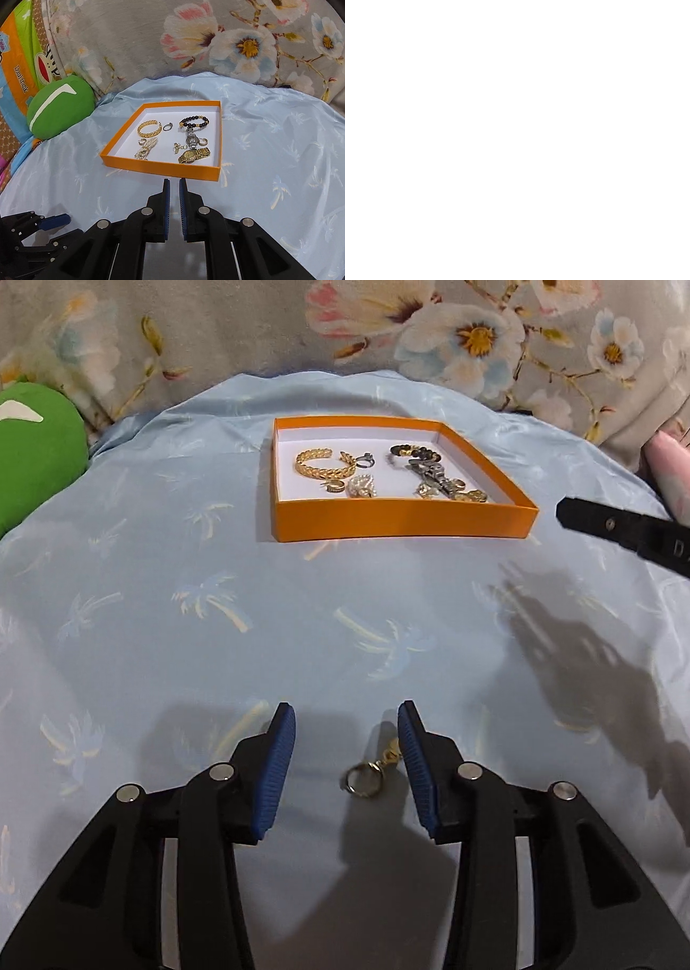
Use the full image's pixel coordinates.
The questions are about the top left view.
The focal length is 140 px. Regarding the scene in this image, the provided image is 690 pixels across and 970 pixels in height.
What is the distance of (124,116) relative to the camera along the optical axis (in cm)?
40.4

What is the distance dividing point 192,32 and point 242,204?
42.4cm

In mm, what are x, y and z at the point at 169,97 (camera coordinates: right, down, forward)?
(-9, -125, 403)

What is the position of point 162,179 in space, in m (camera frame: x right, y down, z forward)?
(-0.015, 0.059, 0.210)

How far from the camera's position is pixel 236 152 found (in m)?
0.227

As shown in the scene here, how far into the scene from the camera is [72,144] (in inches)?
13.28

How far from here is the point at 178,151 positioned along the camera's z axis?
9.97 inches

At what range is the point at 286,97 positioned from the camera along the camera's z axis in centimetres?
29.9

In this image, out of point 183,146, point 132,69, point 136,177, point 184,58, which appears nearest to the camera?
point 136,177

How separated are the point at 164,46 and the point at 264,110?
1.106 feet

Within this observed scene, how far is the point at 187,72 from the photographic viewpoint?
0.428 m

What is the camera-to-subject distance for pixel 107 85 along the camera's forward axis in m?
0.525

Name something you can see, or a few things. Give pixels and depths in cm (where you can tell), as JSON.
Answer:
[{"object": "gold bangle", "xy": [149, 130]}, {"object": "orange box", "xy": [164, 166], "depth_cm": 20.0}]

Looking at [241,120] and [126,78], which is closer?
[241,120]

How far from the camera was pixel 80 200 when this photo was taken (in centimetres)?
18.9

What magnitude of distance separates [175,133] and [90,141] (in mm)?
227

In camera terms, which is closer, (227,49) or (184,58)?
(227,49)

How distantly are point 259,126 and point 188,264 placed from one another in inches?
11.06
